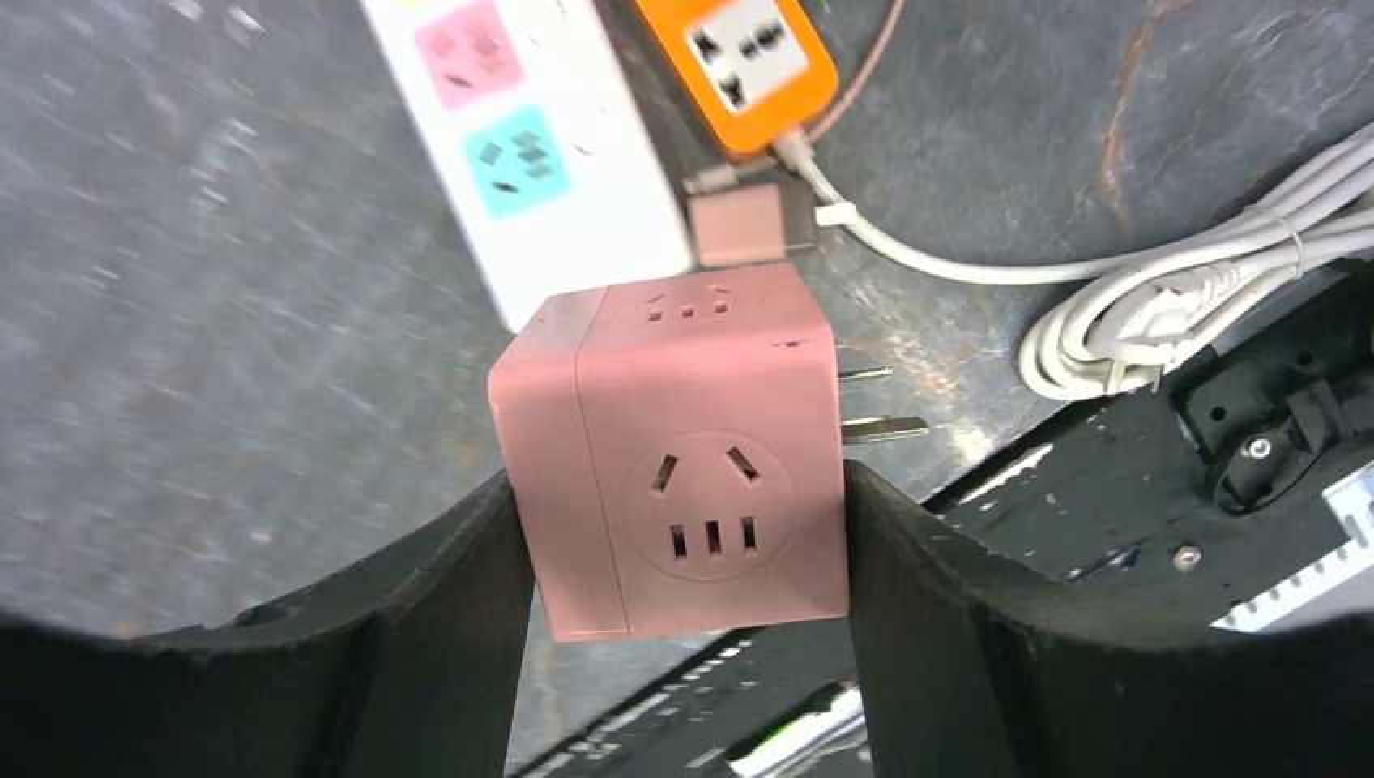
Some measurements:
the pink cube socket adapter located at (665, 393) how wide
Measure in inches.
2 in
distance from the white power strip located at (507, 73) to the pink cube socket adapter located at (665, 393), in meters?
0.19 m
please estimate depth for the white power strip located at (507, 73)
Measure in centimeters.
26 cm
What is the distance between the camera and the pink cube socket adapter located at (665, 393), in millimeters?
120 mm
